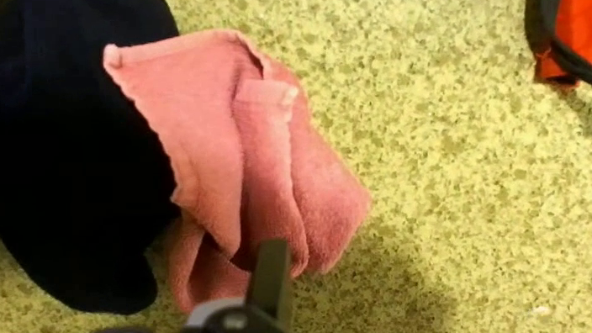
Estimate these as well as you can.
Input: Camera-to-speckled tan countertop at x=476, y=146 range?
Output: Around 41.7 cm.
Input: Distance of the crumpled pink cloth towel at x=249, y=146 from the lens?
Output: Around 38.3 cm.
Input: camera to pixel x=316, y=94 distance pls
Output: Around 41.8 cm.
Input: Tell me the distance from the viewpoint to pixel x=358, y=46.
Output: Around 40.8 cm.
